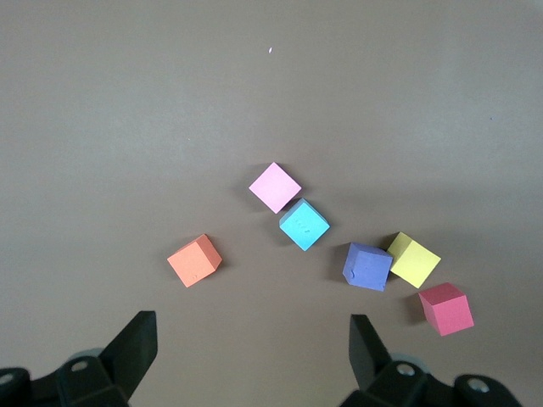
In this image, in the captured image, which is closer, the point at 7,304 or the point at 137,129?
the point at 137,129

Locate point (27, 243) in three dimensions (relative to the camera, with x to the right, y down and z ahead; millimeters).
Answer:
(-465, 69, 615)

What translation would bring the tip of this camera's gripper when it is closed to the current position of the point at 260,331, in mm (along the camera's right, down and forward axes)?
(-17, 179, 469)

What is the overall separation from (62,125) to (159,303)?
0.369 m

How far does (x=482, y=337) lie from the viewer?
63.0 centimetres

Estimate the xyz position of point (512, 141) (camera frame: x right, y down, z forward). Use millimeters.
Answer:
(424, -117, 579)

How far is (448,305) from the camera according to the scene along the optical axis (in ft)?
1.836

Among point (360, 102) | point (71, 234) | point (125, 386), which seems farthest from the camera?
point (71, 234)

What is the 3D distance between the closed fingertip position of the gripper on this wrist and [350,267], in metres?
0.433

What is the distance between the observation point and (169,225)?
607mm

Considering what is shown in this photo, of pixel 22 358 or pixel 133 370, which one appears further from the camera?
pixel 22 358

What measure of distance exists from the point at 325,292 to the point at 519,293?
0.369 m

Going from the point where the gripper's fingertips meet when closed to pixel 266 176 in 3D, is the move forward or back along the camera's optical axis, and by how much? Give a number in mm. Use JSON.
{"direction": "forward", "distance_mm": 368}

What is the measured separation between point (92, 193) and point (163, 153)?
0.154m

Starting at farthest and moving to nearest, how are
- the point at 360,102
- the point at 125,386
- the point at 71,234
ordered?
1. the point at 71,234
2. the point at 360,102
3. the point at 125,386

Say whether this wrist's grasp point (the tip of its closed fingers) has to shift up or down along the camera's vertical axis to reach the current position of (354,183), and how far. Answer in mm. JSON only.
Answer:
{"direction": "up", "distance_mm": 105}

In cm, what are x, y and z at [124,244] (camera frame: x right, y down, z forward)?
(-28.0, 7.0, 61.3)

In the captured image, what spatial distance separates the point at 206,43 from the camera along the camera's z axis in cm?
56.1

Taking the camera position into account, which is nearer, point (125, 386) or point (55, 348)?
point (125, 386)

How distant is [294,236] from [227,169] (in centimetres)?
17.1

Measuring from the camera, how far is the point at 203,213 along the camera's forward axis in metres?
0.603

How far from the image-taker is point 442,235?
604 mm

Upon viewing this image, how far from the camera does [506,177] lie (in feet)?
1.929

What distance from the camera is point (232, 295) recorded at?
624 mm

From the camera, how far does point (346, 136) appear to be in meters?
0.581

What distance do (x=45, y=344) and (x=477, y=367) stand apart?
0.851 meters

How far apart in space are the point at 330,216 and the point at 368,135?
16.0cm
